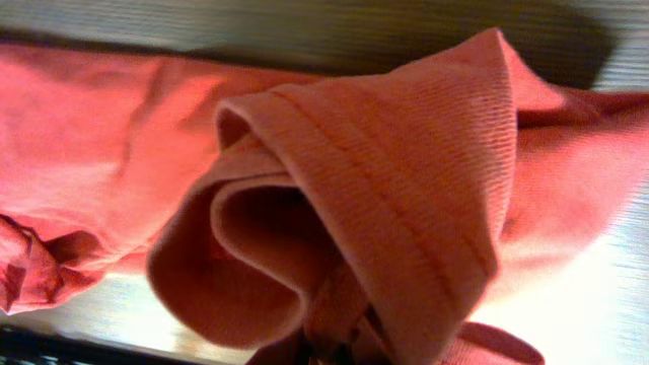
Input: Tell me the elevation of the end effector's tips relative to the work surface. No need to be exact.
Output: about 94 millimetres
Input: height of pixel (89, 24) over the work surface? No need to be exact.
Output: about 0 millimetres
